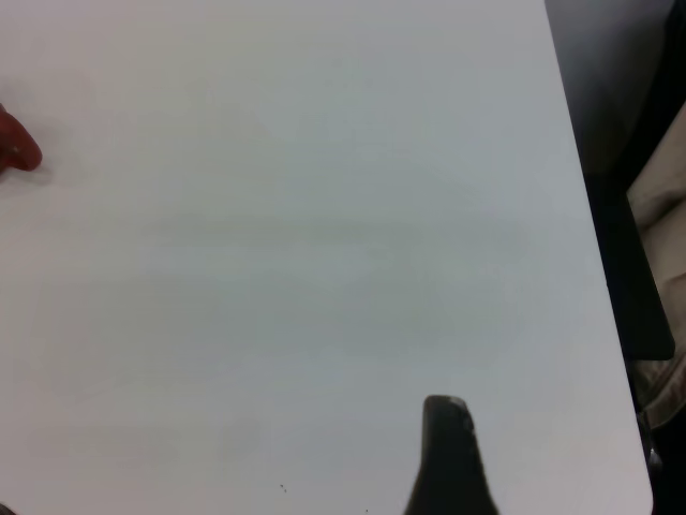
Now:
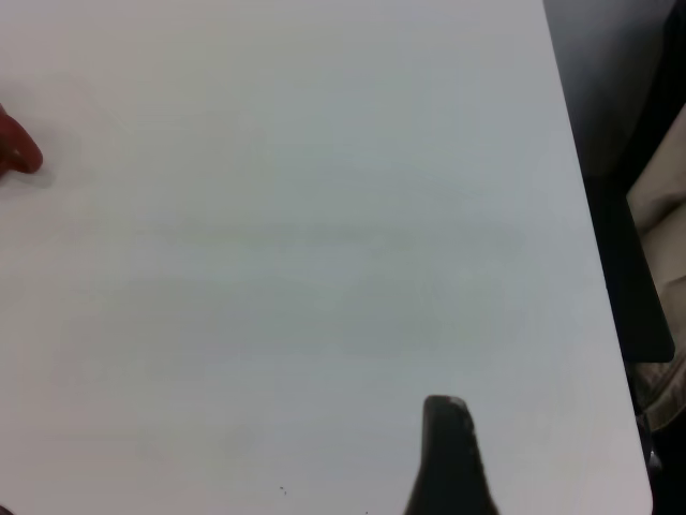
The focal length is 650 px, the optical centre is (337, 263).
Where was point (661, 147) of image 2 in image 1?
[662, 144]
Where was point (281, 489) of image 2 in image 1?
[280, 487]
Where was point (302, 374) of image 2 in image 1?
[302, 372]
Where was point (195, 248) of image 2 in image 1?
[195, 246]
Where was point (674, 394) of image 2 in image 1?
[674, 391]
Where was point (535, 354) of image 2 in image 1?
[535, 352]
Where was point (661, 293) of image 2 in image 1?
[662, 290]
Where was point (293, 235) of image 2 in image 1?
[292, 233]
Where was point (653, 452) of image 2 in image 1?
[653, 449]
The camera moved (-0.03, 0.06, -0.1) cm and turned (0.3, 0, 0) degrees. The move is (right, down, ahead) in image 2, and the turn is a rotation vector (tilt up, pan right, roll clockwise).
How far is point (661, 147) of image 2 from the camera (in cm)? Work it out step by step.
Match in image 1: (662, 144)
Lens distortion: small
Without the rotation = (662, 144) rotated by (-0.3, 0, 0) degrees = (662, 148)
Parallax in x = 662 − 661 = 1 px, too small to triangulate
Depth ≈ 98.1 cm
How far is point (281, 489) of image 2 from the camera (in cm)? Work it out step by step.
Match in image 1: (280, 487)
Lens distortion: small
Without the rotation = (280, 487) rotated by (-0.3, 0, 0) degrees = (280, 491)
Parallax in y = 491 − 489 = 2 px, too small to triangulate
Depth ≈ 44.6 cm
